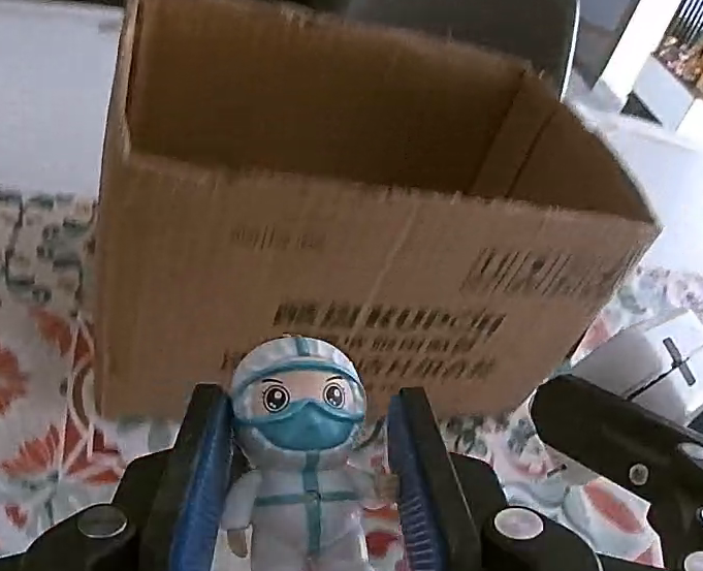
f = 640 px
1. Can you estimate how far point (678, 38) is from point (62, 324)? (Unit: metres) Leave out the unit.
2.990
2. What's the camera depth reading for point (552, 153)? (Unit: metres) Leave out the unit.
0.340
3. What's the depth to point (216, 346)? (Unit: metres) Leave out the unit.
0.251
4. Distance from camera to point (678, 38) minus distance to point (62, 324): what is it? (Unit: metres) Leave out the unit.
2.193
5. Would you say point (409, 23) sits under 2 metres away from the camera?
yes
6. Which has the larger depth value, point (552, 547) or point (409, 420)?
point (409, 420)
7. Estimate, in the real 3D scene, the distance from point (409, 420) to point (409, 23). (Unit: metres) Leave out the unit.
0.800
